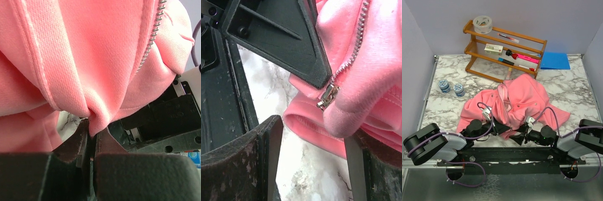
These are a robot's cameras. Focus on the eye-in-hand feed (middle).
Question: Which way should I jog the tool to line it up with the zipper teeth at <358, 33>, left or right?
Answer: right

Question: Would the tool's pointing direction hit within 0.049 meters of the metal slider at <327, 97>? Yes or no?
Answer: yes

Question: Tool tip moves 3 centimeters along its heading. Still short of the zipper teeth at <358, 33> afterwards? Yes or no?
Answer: no

